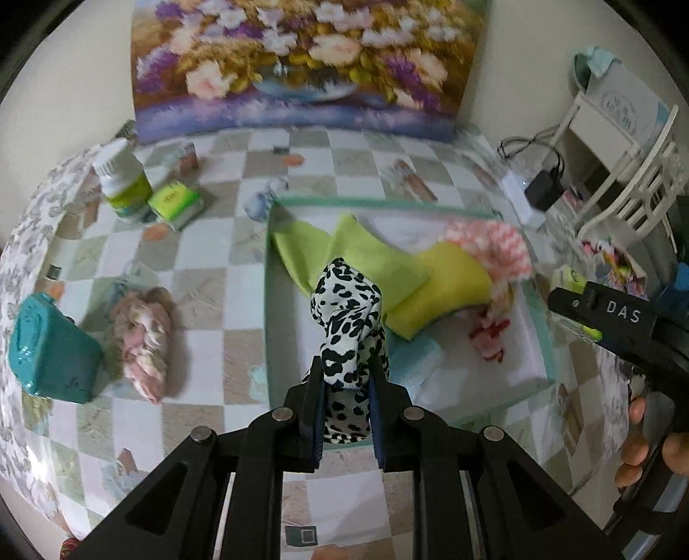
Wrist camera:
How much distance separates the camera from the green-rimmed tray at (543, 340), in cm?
24.0 cm
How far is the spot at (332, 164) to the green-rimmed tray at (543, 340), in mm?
352 mm
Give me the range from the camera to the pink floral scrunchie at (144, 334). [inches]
7.2 in
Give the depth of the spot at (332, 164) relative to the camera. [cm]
33.2 cm
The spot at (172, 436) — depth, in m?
0.167 m
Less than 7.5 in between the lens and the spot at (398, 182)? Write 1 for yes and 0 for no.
0
